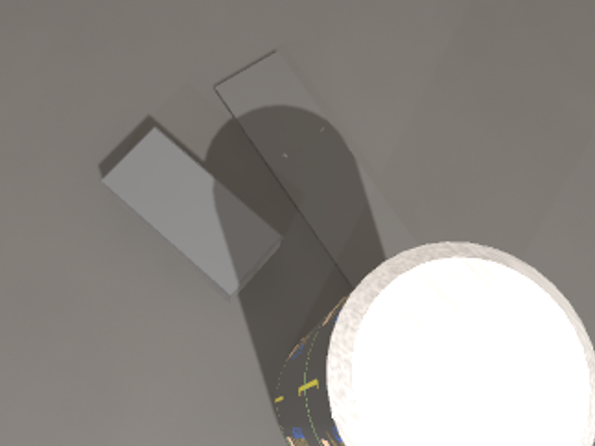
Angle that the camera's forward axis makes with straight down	16°
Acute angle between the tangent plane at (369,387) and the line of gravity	90°
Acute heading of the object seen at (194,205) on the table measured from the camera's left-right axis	40°
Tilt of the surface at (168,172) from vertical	90°
